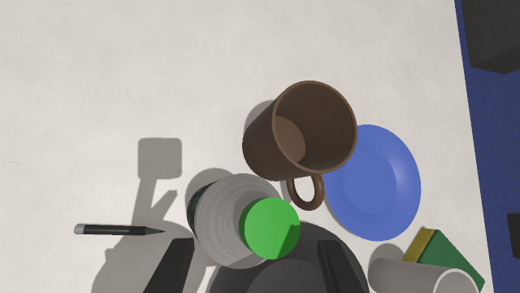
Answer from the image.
The approach-axis offset between the TCP and the cup at (418, 277) is 126 mm.
Relative to the jaws and in their own frame, the sponge at (439, 254) is 249 mm to the right, 204 mm down and 197 mm forward.
The mug at (304, 136) sits 273 mm from the gripper's fingertips.
The approach-axis offset between the TCP and the plate at (375, 186) is 252 mm.
From the hand's current position, the cup at (418, 277) is to the right.
Relative to the end effector, pixel (223, 3) falls on the left.
